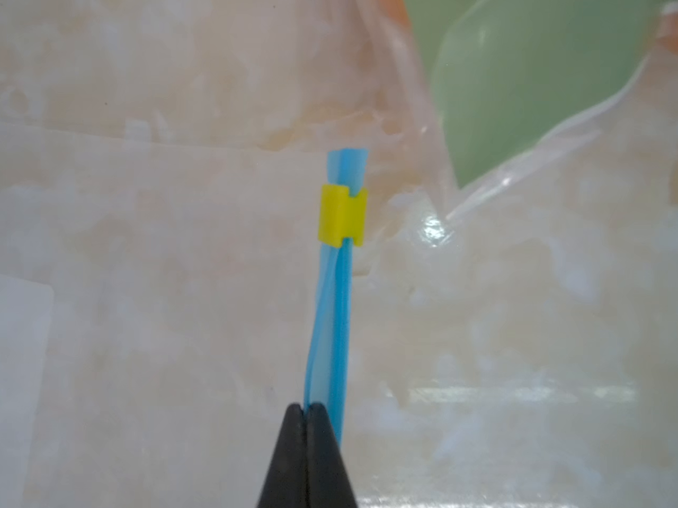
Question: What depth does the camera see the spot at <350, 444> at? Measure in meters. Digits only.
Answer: 0.148

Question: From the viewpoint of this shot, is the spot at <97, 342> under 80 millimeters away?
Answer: no

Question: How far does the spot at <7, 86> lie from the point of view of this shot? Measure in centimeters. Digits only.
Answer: 14.1

